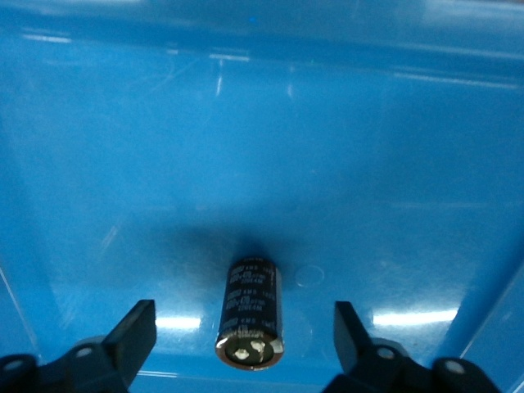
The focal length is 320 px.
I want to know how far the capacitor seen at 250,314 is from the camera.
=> 13.8cm.
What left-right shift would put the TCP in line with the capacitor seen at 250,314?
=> Right by 0.4cm.
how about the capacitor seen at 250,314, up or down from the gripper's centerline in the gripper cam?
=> Up.
